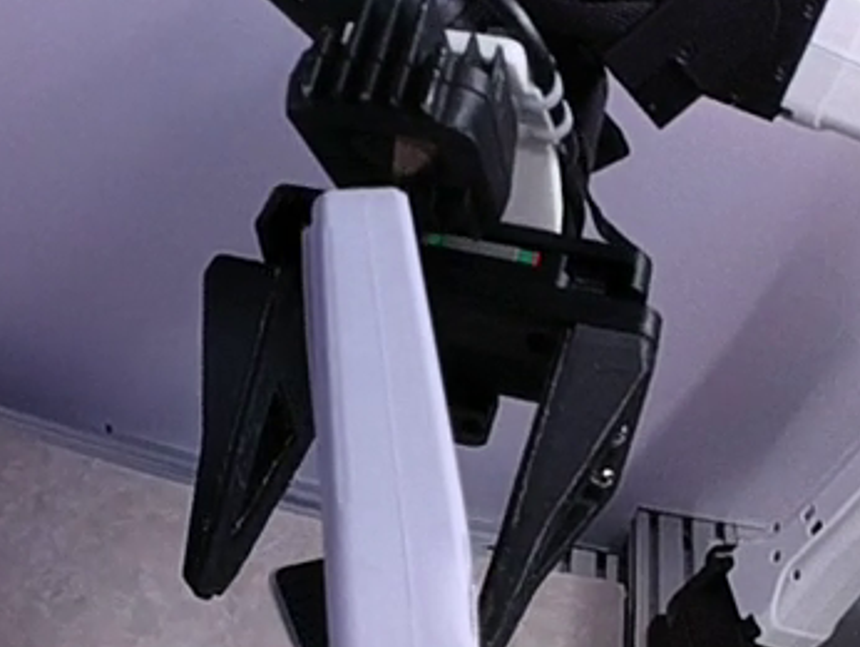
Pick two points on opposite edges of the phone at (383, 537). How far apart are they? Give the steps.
Actual span ≈ 1.2 cm
Edge pixels: (324, 541), (468, 532)
Span in the image = sqrt((468 - 324)^2 + (541 - 532)^2) = 144 px
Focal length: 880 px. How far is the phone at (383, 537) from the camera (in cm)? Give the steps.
Depth = focal length * actual span / span in the image = 880 * 1.2 / 144 = 7.3 cm
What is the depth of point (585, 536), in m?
0.709
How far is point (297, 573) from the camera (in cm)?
61.6
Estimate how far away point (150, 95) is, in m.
0.609
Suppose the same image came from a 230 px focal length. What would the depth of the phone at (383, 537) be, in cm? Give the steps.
Depth = focal length * actual span / span in the image = 230 * 1.2 / 144 = 1.9 cm
